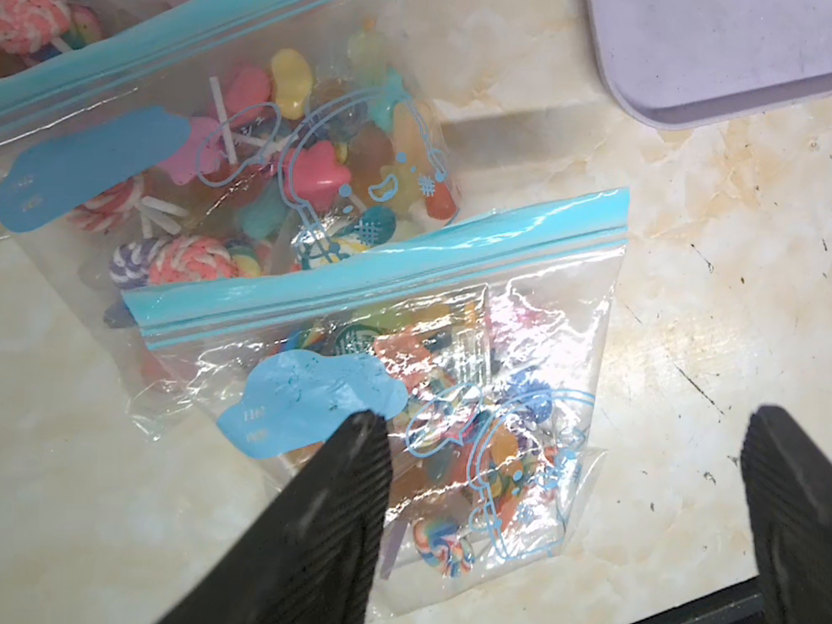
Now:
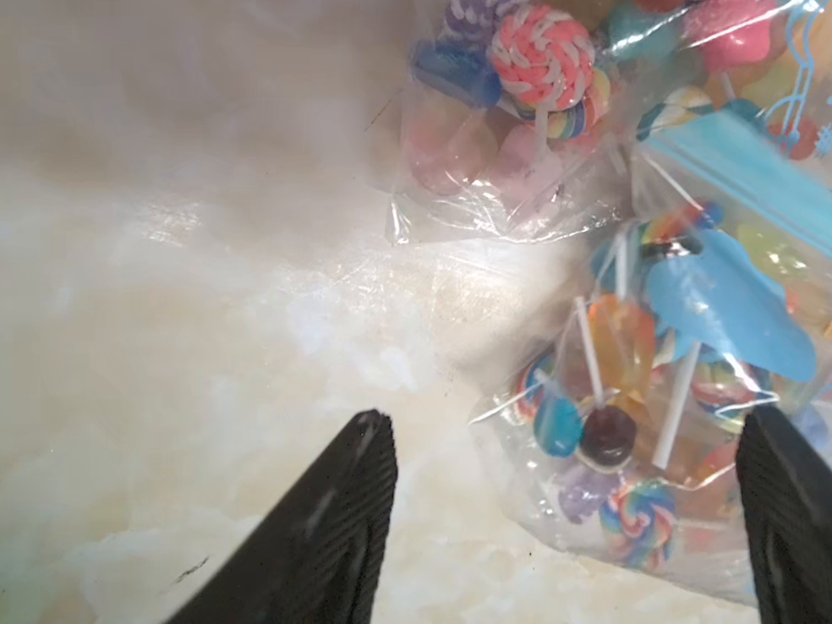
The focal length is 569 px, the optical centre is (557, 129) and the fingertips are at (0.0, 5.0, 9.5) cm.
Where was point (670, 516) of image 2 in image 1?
[455, 536]
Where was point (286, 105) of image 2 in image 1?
[58, 391]
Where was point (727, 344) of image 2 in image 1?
[378, 397]
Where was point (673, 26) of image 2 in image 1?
[276, 197]
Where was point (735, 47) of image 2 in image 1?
[316, 192]
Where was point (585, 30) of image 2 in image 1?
[213, 239]
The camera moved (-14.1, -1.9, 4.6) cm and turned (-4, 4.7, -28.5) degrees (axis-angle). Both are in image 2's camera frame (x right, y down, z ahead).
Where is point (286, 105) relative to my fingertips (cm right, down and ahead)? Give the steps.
Same point in image 1: (58, 391)
Lens distortion: small
With the camera's turn undone = (58, 391) rotated by (4, -4.7, 28.5) degrees = (-84, 69)
Disparity in x = -84 - 286 = -370 px
Pixels from centre = -84 - 557 = -641 px
Depth = (focal length * move right - pixels from centre * move ahead) / disparity = (569 * (-14.1) - (-641) * 4.6) / (-370) = (-8022.9 - (-2948.6)) / (-370) = -5074.3 / (-370) = 13.7 cm
Right of the camera = (x - centre x) * depth / focal length = (286 - 557) * 13.7 / 569 = -6.5 cm
Down from the camera = (y - centre y) * depth / focal length = (105 - 129) * 13.7 / 569 = -0.6 cm
Offset = (right, down, depth) - fingertips = (-6.5, -0.6, 13.7) - (0.0, 5.0, 9.5) = (-6.5, -5.6, 4.2) cm
Between the fingers? no
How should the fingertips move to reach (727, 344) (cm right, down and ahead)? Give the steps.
Same point in image 1: (378, 397)
Lens distortion: small
With the camera's turn undone = (378, 397) rotated by (4, -4.7, 28.5) degrees = (232, 231)
Disparity in x = 232 - 727 = -495 px
Pixels from centre = 232 - 557 = -325 px
Depth = (focal length * move right - pixels from centre * move ahead) / disparity = (569 * (-14.1) - (-325) * 4.6) / (-495) = (-8022.9 - (-1495)) / (-495) = -6527.9 / (-495) = 13.2 cm
Right of the camera ~ 4.0 cm
Down from the camera ~ 4.7 cm
Offset = (right, down, depth) - fingertips = (4.0, 4.7, 13.2) - (0.0, 5.0, 9.5) = (4.0, -0.3, 3.7) cm
Between the fingers? no
